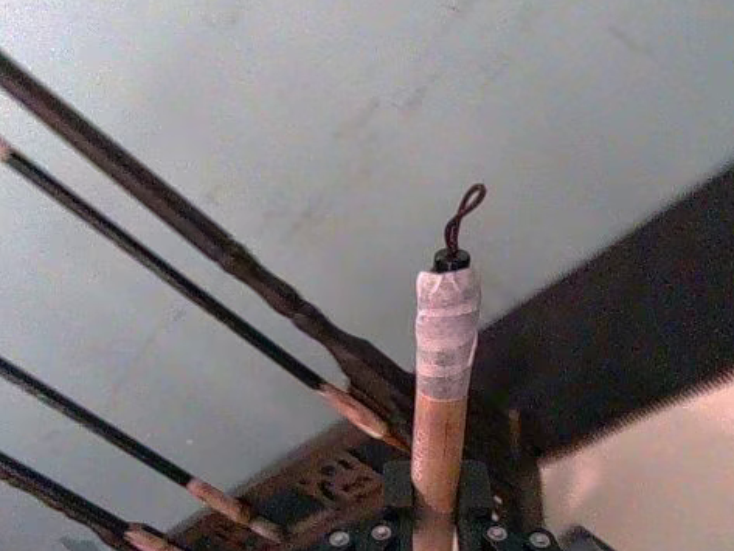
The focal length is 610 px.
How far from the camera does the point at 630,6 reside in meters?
0.329

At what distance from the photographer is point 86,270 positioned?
1.695ft

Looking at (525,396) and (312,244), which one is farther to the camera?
(312,244)

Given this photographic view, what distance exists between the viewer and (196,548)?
1.308 ft

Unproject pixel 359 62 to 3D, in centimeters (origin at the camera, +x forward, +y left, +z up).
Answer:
(37.4, 0.4, 12.9)

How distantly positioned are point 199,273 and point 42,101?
0.278 m

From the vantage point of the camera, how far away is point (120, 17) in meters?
0.384

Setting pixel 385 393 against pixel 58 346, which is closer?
pixel 385 393

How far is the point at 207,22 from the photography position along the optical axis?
0.376 meters

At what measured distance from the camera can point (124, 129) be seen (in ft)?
1.411

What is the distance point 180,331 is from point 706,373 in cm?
41.6

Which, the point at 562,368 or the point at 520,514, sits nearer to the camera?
the point at 520,514

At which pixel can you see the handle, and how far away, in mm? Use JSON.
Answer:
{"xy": [443, 360], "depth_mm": 131}

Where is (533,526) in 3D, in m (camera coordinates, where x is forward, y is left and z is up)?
(0.293, -0.082, -0.124)

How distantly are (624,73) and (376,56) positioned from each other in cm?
14.7

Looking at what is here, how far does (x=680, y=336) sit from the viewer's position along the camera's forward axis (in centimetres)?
31.1

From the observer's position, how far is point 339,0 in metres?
0.355

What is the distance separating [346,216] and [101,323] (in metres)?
0.259
